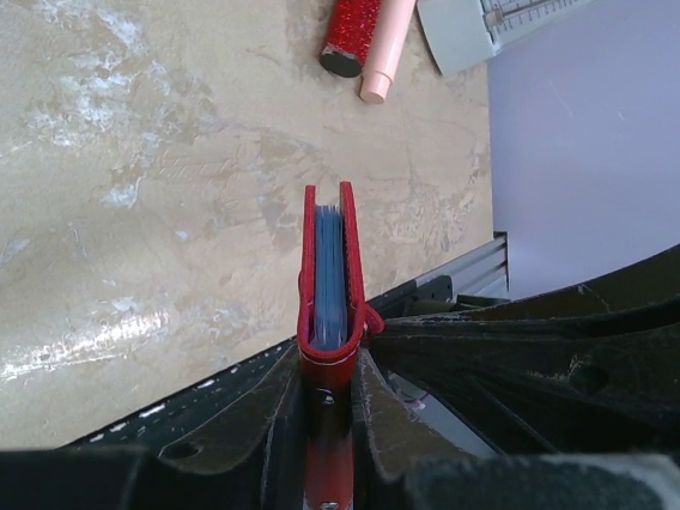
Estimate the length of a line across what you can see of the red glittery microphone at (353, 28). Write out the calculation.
Actual size ~ 3.6 cm
Edge pixels: (331, 22), (371, 34)
Size in the image = sqrt((371 - 331)**2 + (34 - 22)**2) = 42 px
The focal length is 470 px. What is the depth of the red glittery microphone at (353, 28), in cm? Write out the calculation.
Distance from the camera = focal length * actual size / size in the image = 470 * 3.6 / 42 = 40.3 cm
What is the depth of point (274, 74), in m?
0.38
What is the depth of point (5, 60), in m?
0.24
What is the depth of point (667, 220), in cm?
60.5
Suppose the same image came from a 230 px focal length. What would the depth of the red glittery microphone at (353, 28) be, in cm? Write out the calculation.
Distance from the camera = focal length * actual size / size in the image = 230 * 3.6 / 42 = 19.7 cm
